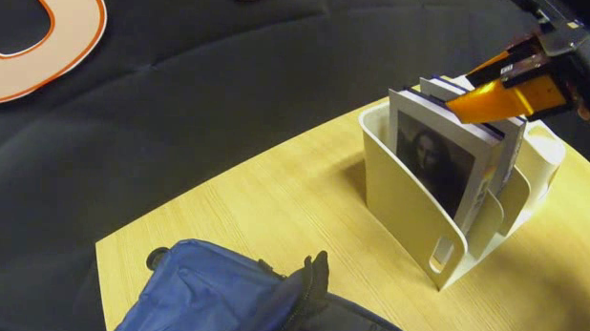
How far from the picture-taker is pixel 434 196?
16.01 inches

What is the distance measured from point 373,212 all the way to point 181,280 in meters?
0.35

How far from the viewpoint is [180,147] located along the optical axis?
54.7 cm

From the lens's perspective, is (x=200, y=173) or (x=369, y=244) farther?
(x=200, y=173)

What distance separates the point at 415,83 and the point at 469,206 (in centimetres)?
60.9

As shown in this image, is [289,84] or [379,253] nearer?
[379,253]

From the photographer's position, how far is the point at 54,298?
17.64 inches

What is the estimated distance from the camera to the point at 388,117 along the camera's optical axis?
0.47 metres

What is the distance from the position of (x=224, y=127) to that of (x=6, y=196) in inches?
17.18

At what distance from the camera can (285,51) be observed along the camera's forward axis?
54.2 centimetres

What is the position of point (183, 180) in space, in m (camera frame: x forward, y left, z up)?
(0.601, 0.228, -0.032)

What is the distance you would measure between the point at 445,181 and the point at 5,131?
64.4cm

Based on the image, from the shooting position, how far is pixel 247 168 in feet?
2.19

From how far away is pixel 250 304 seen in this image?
32.6 centimetres

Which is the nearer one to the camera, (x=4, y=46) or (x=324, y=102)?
(x=4, y=46)

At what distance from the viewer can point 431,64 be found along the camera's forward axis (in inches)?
31.98

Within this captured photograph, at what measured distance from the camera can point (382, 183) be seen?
461 mm

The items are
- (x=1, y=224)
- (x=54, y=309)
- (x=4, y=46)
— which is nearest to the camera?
(x=4, y=46)

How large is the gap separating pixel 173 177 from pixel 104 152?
160 mm

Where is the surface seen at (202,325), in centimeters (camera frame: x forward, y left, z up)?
(30.4, 10.3, -21.6)

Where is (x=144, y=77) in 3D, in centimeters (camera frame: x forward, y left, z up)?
(42.2, 21.7, 16.8)

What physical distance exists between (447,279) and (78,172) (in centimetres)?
62.5

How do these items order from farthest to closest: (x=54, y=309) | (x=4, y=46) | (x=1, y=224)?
(x=54, y=309)
(x=1, y=224)
(x=4, y=46)
